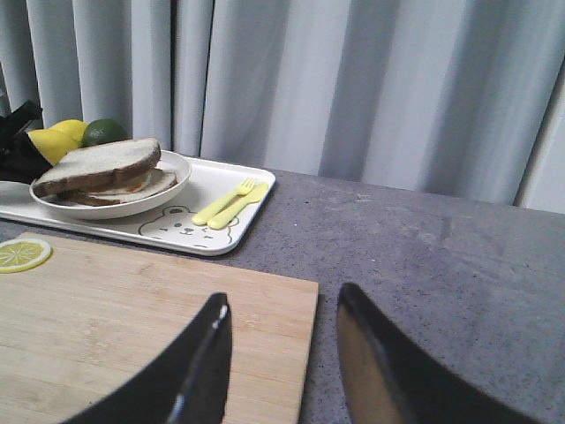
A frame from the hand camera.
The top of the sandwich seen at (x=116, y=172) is 3 inches above the table.
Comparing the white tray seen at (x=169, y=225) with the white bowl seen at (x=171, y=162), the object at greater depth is the white bowl.
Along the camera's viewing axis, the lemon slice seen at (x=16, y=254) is 17 inches out.
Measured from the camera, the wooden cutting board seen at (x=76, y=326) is 14 inches away.
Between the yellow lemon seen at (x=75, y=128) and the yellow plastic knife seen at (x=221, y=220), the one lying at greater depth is the yellow lemon.
